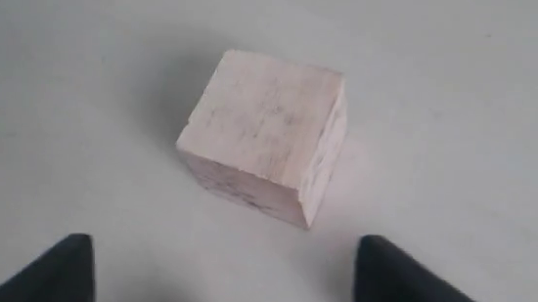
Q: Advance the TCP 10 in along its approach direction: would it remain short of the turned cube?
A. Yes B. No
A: B.
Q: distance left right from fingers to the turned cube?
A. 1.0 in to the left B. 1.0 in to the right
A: B.
